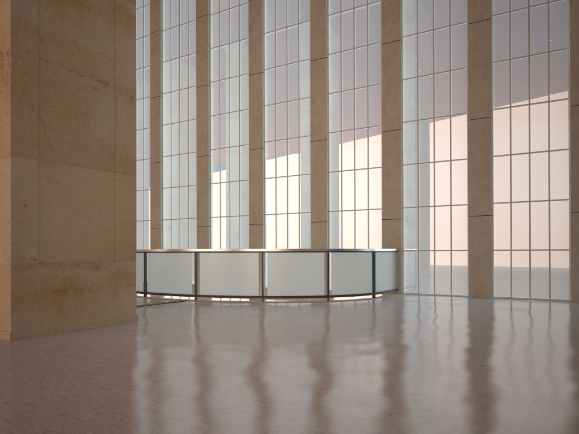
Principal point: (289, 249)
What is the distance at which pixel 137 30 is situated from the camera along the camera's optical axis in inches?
1090

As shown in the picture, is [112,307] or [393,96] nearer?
[112,307]

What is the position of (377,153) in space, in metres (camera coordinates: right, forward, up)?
(3.55, 20.22, 3.87)

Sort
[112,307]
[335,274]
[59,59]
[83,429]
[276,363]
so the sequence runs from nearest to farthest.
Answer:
1. [83,429]
2. [276,363]
3. [59,59]
4. [112,307]
5. [335,274]

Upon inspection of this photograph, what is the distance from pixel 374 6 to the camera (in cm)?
2029

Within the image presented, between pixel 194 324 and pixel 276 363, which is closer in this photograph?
pixel 276 363

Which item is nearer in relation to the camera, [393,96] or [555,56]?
[555,56]

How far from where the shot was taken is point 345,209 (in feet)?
68.8

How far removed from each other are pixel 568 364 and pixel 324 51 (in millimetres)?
17451

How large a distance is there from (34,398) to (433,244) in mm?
15822

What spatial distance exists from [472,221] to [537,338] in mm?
9185

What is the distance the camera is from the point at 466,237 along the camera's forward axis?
18382mm

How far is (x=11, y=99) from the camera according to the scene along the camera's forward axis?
953 centimetres

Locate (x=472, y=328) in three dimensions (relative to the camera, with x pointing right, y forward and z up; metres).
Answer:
(3.98, 10.90, -1.71)

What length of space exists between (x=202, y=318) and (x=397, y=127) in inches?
455

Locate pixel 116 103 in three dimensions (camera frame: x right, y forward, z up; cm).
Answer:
(-403, 1164, 341)

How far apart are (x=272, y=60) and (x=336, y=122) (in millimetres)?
4631

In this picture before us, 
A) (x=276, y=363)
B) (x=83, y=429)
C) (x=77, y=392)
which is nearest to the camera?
(x=83, y=429)

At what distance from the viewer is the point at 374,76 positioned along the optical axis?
799 inches

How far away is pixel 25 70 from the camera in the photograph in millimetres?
9771

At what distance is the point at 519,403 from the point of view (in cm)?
549

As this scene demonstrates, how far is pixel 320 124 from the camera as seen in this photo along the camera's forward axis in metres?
21.4

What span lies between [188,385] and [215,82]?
21.1 m
